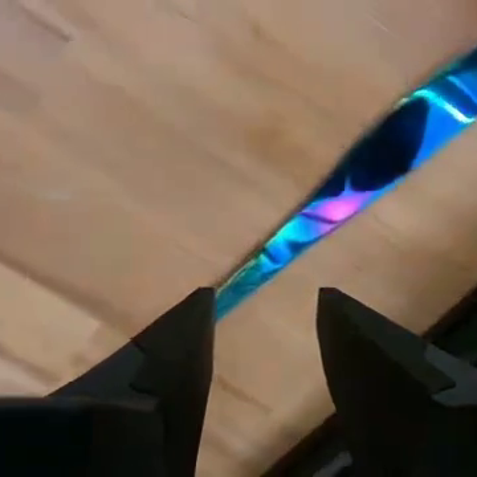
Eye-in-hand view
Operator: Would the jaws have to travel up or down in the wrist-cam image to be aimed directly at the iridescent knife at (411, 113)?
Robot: Up, in its own frame.
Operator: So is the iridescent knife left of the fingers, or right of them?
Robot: Right, that's it.
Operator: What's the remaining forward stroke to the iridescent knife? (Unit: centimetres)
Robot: Roughly 5.1 cm ahead of the tips.
